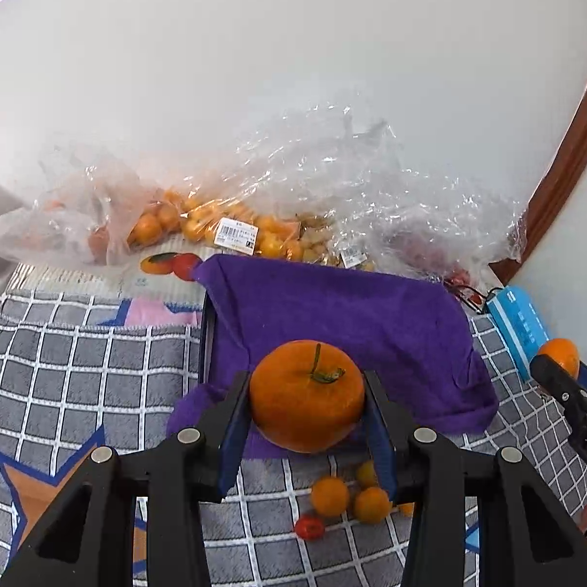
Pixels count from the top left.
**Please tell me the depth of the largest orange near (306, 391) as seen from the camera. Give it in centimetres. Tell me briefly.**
In this image, the depth of the largest orange near (306, 391) is roughly 9.3 cm.

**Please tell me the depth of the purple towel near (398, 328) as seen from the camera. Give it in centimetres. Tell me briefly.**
In this image, the depth of the purple towel near (398, 328) is roughly 37.1 cm.

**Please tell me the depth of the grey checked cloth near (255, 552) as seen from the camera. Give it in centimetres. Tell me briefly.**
In this image, the depth of the grey checked cloth near (255, 552) is roughly 17.0 cm.

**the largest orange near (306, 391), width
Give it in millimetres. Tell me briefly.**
The largest orange near (306, 391) is roughly 39 mm across.

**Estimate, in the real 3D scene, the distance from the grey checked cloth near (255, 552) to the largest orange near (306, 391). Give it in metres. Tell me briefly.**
The grey checked cloth near (255, 552) and the largest orange near (306, 391) are 0.186 m apart.

